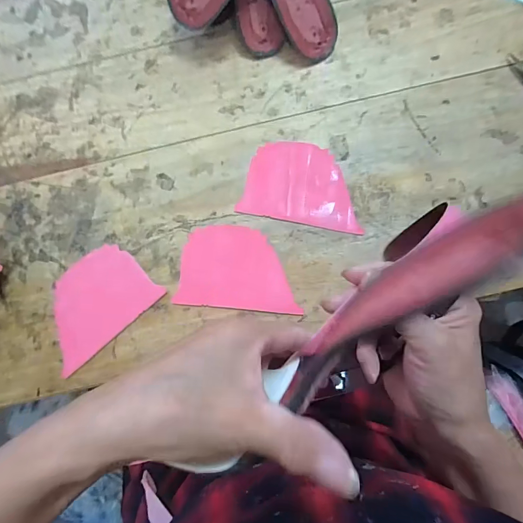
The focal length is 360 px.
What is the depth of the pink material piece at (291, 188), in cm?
39.5
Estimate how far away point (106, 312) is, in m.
0.386
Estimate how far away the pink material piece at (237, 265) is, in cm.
38.8
